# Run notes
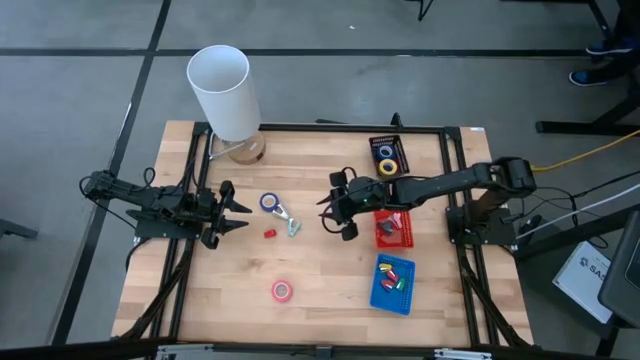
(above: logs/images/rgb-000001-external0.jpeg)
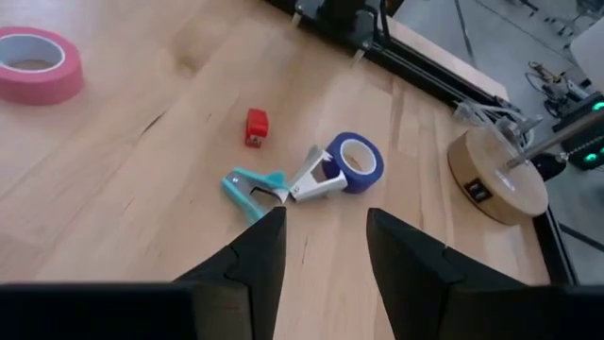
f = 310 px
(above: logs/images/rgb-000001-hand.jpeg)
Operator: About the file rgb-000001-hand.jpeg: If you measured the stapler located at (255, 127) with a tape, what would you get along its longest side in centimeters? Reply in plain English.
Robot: Along its longest axis, the stapler located at (255, 127) measures 3.8 centimetres.
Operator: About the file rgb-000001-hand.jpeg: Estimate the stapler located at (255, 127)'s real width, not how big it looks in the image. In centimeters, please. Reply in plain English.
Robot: The physical width of the stapler located at (255, 127) comes out to 2.2 centimetres.
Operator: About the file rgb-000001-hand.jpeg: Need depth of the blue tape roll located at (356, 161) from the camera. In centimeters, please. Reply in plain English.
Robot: The distance between the lens and the blue tape roll located at (356, 161) is 31.1 centimetres.
